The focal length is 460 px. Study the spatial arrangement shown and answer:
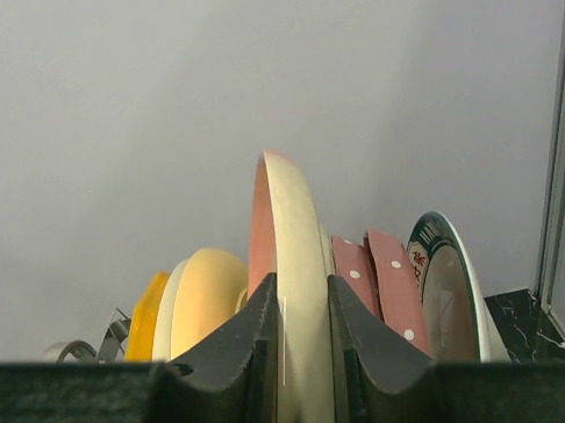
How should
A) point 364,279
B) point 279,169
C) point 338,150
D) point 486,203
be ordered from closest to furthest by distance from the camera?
point 279,169 < point 364,279 < point 338,150 < point 486,203

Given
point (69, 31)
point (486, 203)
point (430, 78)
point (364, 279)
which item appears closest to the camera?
point (364, 279)

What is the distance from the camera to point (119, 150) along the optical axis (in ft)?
2.040

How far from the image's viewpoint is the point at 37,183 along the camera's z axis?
2.108 ft

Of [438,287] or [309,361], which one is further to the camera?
[438,287]

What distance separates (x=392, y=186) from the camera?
685 millimetres

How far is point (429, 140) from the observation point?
2.109 ft

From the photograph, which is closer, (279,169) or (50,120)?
(279,169)

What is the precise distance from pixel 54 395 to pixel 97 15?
1.909ft

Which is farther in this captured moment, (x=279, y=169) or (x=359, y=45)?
(x=359, y=45)

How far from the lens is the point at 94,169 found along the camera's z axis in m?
0.636

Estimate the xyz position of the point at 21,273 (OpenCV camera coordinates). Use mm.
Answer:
(-410, 98, 734)

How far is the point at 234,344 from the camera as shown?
88mm

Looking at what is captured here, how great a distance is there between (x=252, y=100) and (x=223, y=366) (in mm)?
546

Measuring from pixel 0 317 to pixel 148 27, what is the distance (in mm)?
566

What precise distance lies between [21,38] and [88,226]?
10.46 inches

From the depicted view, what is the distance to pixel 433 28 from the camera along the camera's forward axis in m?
0.556

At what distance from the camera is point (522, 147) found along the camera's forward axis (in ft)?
2.154

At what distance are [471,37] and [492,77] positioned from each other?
0.214 ft

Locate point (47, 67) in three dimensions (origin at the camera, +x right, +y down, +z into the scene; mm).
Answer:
(-278, -169, 557)

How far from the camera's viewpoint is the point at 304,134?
2.050ft

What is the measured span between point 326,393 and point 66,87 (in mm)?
569

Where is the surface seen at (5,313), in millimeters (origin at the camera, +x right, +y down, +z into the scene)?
(-466, 172, 784)
